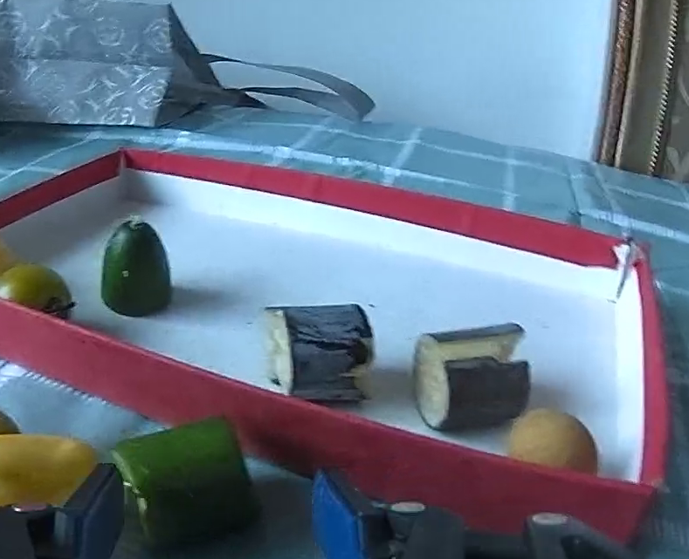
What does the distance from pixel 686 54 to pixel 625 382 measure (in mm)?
525

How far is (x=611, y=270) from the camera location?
32.7cm

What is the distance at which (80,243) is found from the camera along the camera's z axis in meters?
0.340

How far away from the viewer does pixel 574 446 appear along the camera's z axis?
0.629ft

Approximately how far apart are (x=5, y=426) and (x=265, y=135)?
43.5 cm

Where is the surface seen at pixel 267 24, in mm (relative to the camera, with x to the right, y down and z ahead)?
(-87, -324, 781)

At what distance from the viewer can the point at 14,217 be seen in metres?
0.315

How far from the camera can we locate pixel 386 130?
623 millimetres

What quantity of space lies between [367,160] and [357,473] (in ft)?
1.188

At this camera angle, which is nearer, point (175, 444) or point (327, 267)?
point (175, 444)

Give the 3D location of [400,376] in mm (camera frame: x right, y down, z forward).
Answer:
(23, 38, 259)

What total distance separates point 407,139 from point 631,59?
0.898 ft

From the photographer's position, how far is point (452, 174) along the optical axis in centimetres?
50.9

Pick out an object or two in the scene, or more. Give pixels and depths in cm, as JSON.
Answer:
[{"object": "red tray", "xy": [155, 369], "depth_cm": 20.1}]

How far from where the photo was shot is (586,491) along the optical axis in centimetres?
16.7

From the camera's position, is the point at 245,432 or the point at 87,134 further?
the point at 87,134

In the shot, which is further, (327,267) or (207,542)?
(327,267)

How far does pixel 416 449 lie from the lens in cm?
17.9
